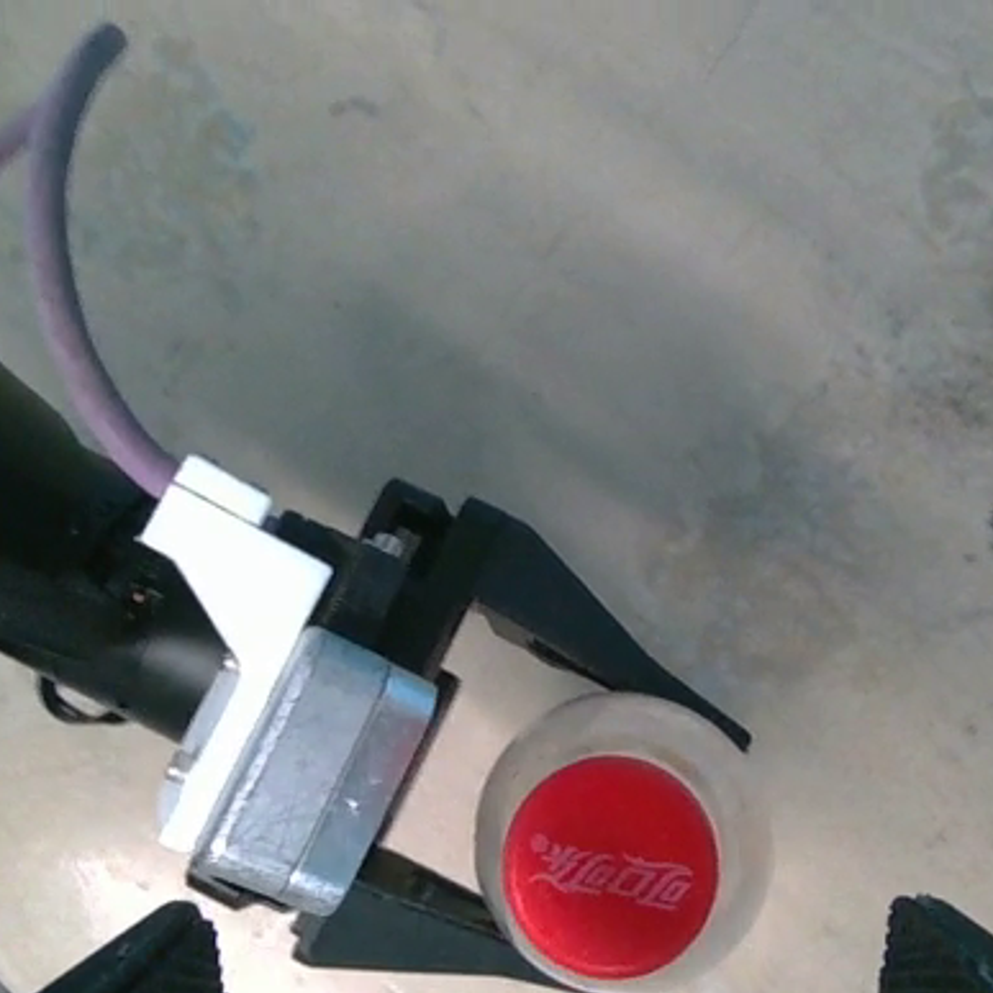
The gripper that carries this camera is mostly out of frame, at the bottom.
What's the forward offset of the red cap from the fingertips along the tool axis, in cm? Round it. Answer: 3 centimeters
